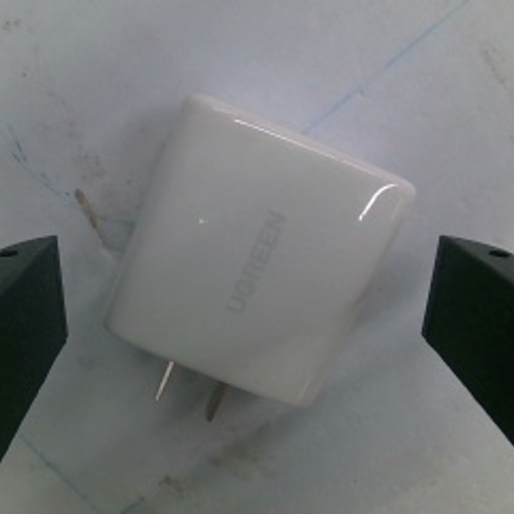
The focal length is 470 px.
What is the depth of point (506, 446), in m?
0.12
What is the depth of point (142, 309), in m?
0.09
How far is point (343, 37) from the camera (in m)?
0.10
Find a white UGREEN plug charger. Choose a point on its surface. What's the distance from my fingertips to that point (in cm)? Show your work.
Where the fingertips would meet: pixel (243, 287), depth ≈ 11.4 cm
White UGREEN plug charger: pixel (258, 281), depth ≈ 8.6 cm
Forward = object depth - fingertip depth = 8.6 - 11.4 = -2.8 cm
Right of the fingertips ≈ 0.0 cm
Down from the fingertips ≈ -0.3 cm
Total distance = √(forward² + right² + down²) = √((-2.8)² + 0.0² + (-0.3)²) = 2.8 cm
